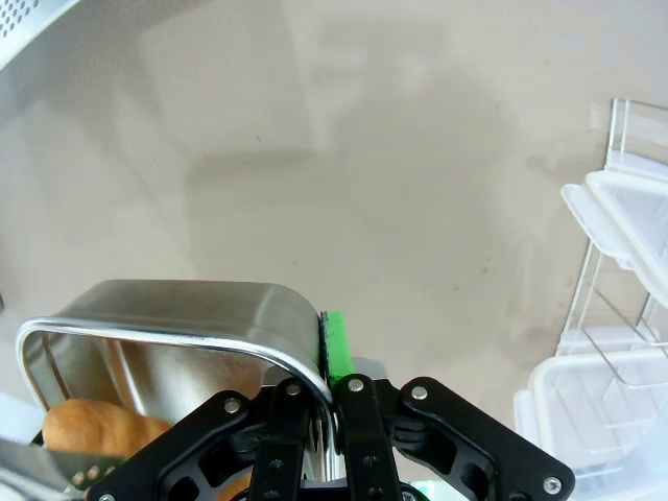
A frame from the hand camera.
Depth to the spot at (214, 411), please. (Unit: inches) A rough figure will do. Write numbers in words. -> Four inches
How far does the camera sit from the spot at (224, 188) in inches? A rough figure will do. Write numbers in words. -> Eleven inches
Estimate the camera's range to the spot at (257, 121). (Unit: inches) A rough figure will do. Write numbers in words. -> Ten inches
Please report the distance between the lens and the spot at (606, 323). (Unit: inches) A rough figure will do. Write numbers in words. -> Eleven inches
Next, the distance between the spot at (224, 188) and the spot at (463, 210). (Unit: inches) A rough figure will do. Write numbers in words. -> Seven inches
